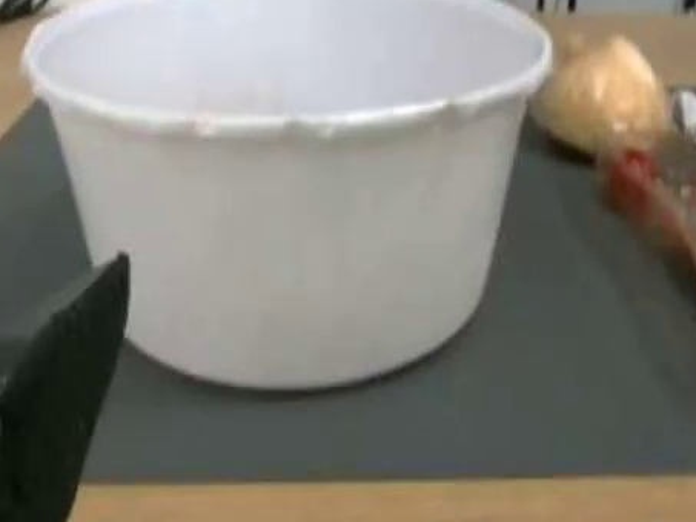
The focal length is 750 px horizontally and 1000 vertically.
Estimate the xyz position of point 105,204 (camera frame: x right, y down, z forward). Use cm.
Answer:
(-9.3, -1.6, 29.1)

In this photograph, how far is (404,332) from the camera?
31.3cm

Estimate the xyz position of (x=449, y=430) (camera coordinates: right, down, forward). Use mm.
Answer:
(41, 51, 298)

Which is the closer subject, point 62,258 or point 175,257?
point 175,257

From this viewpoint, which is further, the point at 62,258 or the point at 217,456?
the point at 62,258

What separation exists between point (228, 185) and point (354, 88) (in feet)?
0.620

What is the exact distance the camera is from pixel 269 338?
11.75 inches

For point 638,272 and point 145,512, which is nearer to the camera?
point 145,512

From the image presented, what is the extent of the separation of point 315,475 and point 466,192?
10.1cm

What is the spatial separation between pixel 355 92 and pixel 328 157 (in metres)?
0.183

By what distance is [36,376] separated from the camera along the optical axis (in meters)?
0.098

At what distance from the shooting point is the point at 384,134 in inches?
10.33

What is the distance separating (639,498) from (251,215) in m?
0.161

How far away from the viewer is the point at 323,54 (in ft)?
1.464

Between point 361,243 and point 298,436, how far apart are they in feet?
0.207

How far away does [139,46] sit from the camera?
0.416 meters

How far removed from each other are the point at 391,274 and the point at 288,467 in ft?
0.225

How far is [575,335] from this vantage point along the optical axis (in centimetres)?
34.4

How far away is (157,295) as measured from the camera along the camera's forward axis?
0.299 m

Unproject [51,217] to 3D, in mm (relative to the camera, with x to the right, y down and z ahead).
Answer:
(-171, -19, 436)

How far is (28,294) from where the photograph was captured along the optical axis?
14.53 inches
